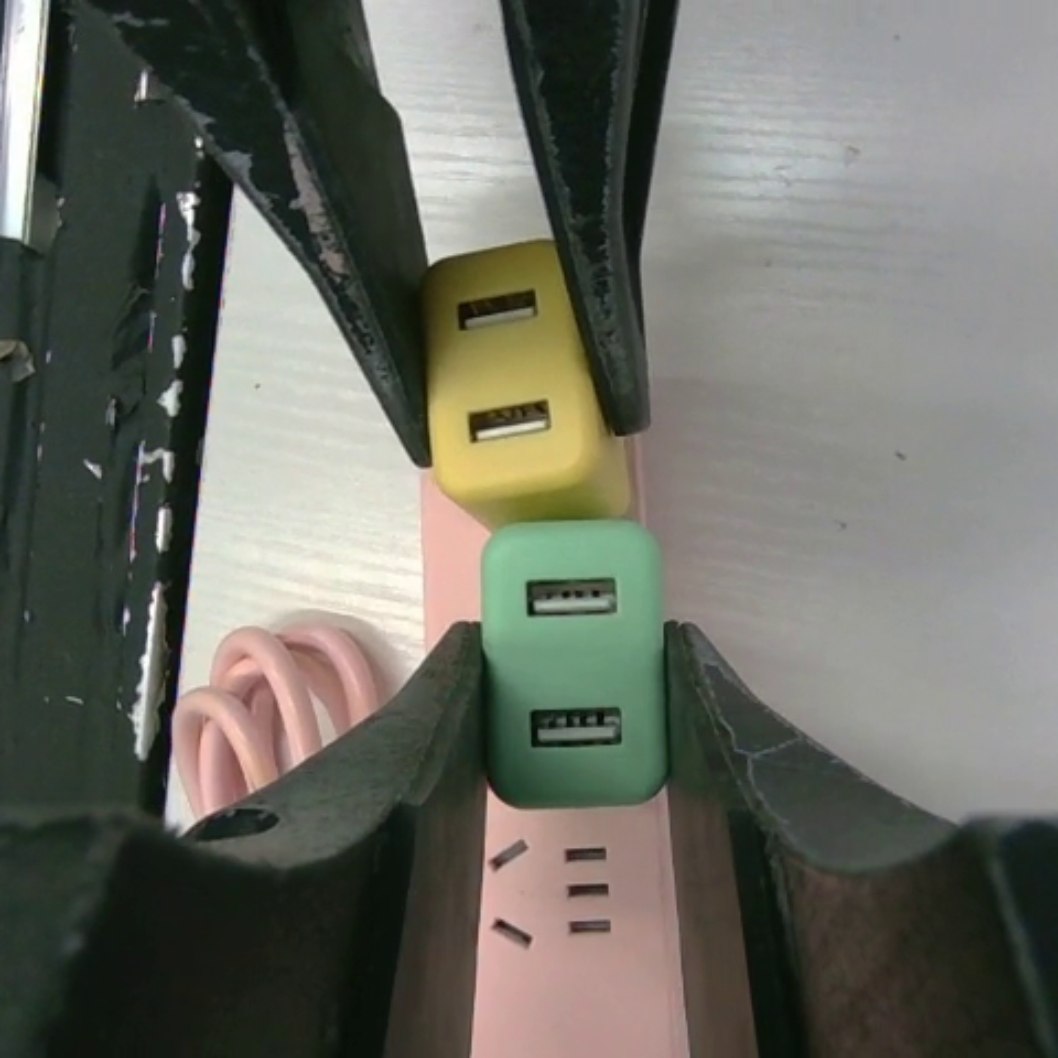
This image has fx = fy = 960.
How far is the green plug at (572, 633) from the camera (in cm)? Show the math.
Real size ≈ 3.9 cm
Opposite edges: (569, 521), (578, 807)
Apparent size = √((578 - 569)² + (807 - 521)²) = 286 px
Depth = focal length · real size / apparent size = 960 · 3.9 / 286 = 13.1 cm
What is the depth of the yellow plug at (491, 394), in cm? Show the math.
Real size ≈ 2.5 cm
Opposite edges: (430, 407), (589, 375)
Apparent size = √((589 - 430)² + (407 - 375)²) = 162 px
Depth = focal length · real size / apparent size = 960 · 2.5 / 162 = 14.8 cm
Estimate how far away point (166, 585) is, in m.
0.248
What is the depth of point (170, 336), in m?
0.244
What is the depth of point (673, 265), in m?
0.224
